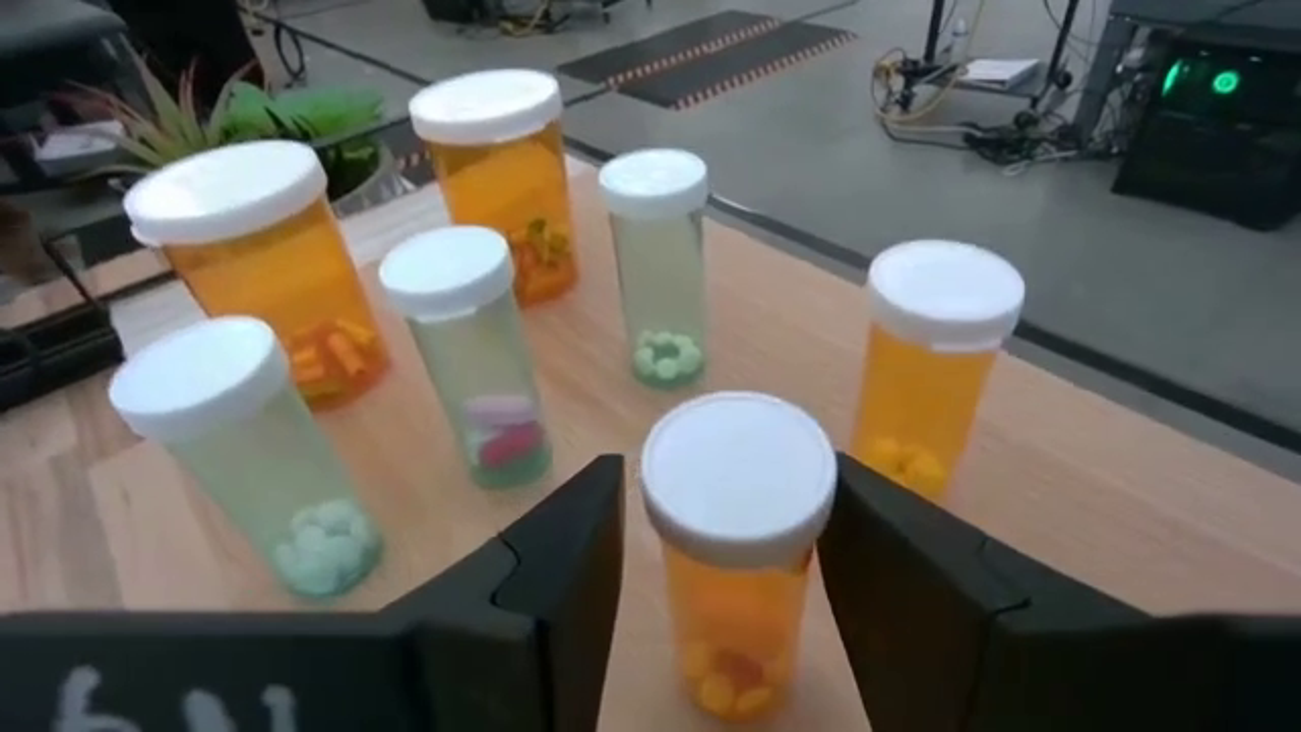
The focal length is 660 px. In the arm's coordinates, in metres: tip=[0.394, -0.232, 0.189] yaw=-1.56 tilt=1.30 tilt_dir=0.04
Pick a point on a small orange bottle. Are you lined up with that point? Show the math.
Small orange bottle: at (738, 456)
Spot straight below the gripper: (724, 480)
Error right in the picture ≈ 0.002 m
Error up in the picture ≈ -0.012 m (as if seen from straight overhead; perspective puts the point's pixel above the landing spot)
Picture right, in the arm's axes = (cos(yaw), sin(yaw)) = (cos(-1.56), sin(-1.56)) = (0.011, -1.000)
Picture up, in the arm's axes = (-sin(yaw), cos(yaw)) = (1.000, 0.011)
Move = error right × picture right + error up × picture up = 0.002 × (0.011, -1.000) + (-0.012) × (1.000, 0.011) = (-0.012, -0.002) m
Target = tip + move = (0.394, -0.232) + (-0.012, -0.002) = (0.382, -0.234) m
Length of the move = √((-0.012)² + (-0.002)²) = 0.012 m
Lined up (within 0.02 m)? 0.012 < 0.02, so yes
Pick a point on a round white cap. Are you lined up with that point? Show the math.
Round white cap: at (946, 287)
Spot straight below the gripper: (724, 480)
Error right in the picture ≈ 0.042 m
Error up in the picture ≈ 0.026 m
Picture right, in the arm's axes = (cos(yaw), sin(yaw)) = (cos(-1.56), sin(-1.56)) = (0.011, -1.000)
Picture up, in the arm's axes = (-sin(yaw), cos(yaw)) = (1.000, 0.011)
Move = error right × picture right + error up × picture up = 0.042 × (0.011, -1.000) + 0.026 × (1.000, 0.011) = (0.026, -0.042) m
Target = tip + move = (0.394, -0.232) + (0.026, -0.042) = (0.420, -0.274) m
Length of the move = √(0.026² + (-0.042)²) = 0.049 m
Lined up (within 0.02 m)? 0.049 ≥ 0.02, so no
